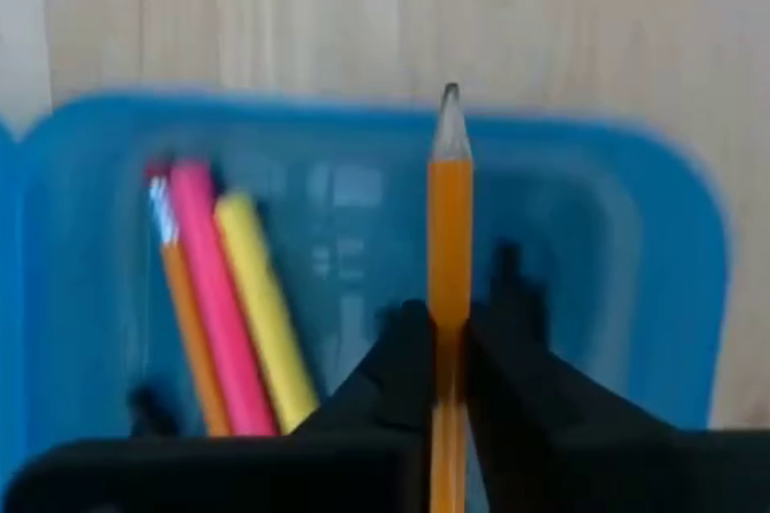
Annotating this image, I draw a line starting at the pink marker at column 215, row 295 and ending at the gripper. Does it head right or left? right
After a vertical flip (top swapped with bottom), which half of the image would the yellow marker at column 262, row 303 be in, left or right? left
